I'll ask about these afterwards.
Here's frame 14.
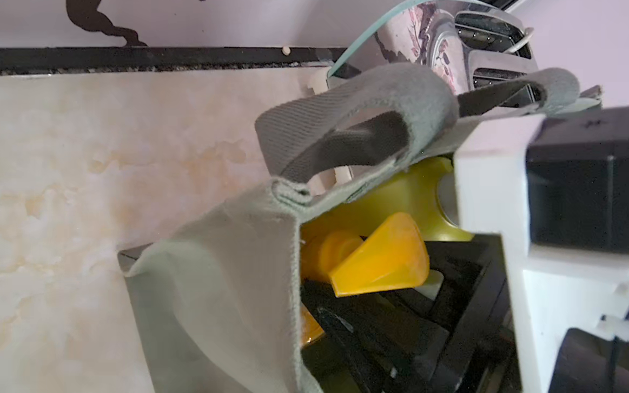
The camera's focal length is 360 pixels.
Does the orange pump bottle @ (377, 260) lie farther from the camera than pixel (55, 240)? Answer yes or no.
No.
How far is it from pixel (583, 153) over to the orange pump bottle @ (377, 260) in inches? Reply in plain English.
Straight-line distance, pixel (583, 153) to the orange pump bottle @ (377, 260): 3.5 inches.
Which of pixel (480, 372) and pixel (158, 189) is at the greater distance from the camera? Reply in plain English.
Seen from the camera, of pixel (480, 372) and pixel (158, 189) the further one is pixel (158, 189).
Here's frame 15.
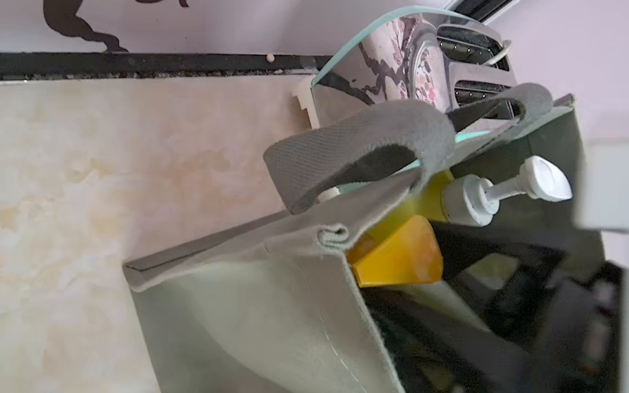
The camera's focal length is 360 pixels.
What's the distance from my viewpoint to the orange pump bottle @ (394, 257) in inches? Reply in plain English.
The orange pump bottle @ (394, 257) sits 6.9 inches from the camera.
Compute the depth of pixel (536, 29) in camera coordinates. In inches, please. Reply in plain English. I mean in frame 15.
Along the camera's viewing axis, pixel (536, 29) is 25.0 inches out.
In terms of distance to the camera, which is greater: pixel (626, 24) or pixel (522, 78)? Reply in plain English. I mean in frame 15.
Checking pixel (626, 24) against pixel (522, 78), the farther from the camera turns out to be pixel (522, 78).
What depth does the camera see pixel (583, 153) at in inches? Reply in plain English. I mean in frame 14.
From where the picture was taken, pixel (583, 153) is about 3.8 inches away.
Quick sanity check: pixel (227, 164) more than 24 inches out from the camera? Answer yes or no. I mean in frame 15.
No.
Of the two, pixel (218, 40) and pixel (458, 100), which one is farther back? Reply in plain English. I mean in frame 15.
Comparing how far pixel (218, 40) and pixel (458, 100) are from the camera, the farther is pixel (218, 40).
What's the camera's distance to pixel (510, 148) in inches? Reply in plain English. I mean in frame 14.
Relative to the camera, pixel (510, 148) sits at a depth of 4.2 inches.
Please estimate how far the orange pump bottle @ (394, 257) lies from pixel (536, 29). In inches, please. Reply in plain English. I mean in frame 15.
The distance from the orange pump bottle @ (394, 257) to pixel (536, 29) is 24.7 inches.
